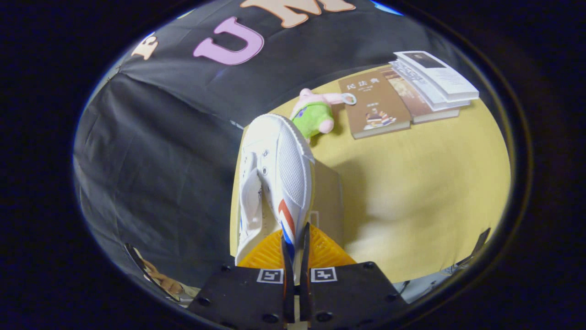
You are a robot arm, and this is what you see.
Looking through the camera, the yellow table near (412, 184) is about 27.0 centimeters away.
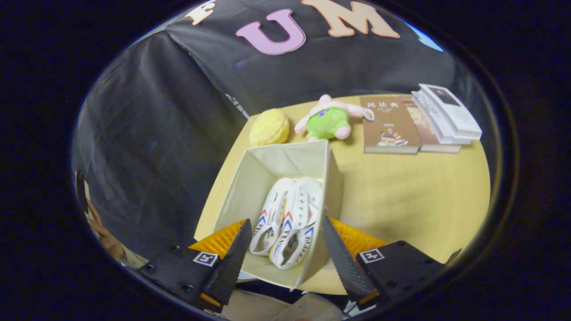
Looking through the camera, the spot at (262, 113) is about 57.9 centimeters away.
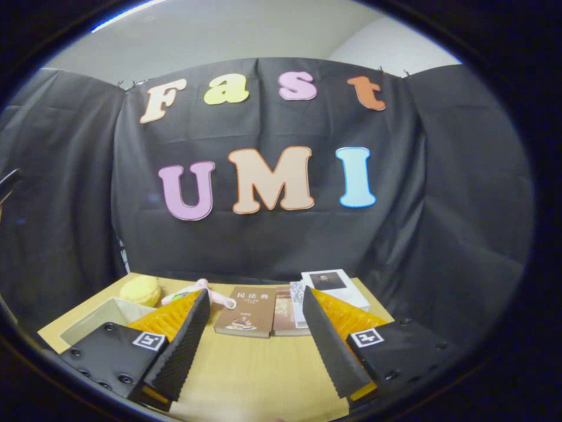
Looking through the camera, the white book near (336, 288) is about 54.7 centimeters away.
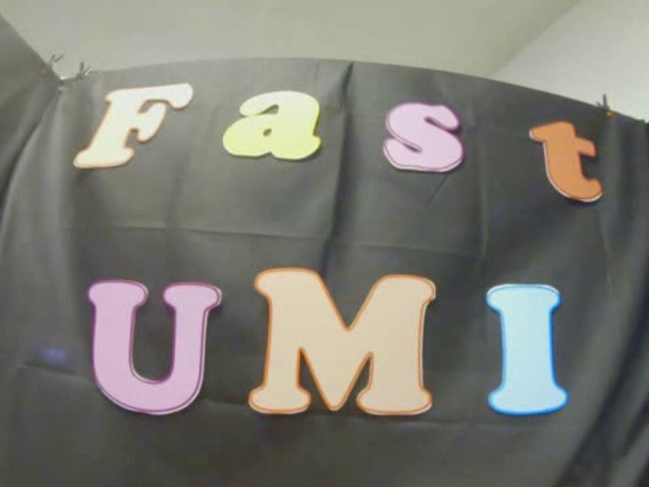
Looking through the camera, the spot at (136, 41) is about 135.8 centimeters away.
